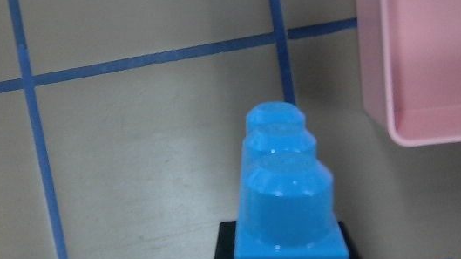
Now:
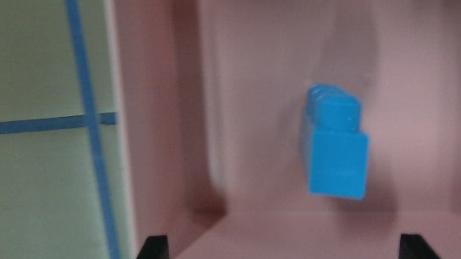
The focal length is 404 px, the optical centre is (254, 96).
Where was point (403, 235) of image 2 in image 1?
on the gripper
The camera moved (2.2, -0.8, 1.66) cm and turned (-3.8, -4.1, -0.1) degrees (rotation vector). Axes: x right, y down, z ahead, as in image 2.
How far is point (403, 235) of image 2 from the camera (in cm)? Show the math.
In image 1: it moves with the camera, so can't triangulate
Depth ≈ 14.1 cm
